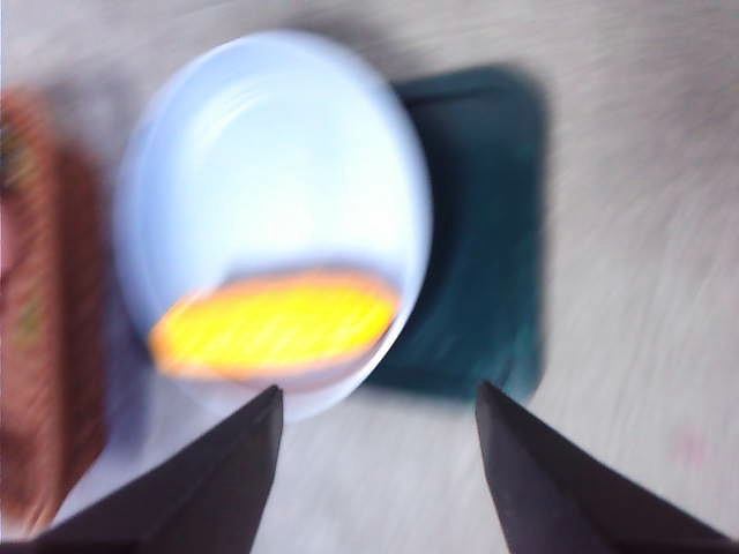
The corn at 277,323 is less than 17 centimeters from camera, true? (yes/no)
no
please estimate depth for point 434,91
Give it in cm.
24.7 centimeters.
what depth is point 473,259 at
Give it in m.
Somewhere near 0.244 meters.
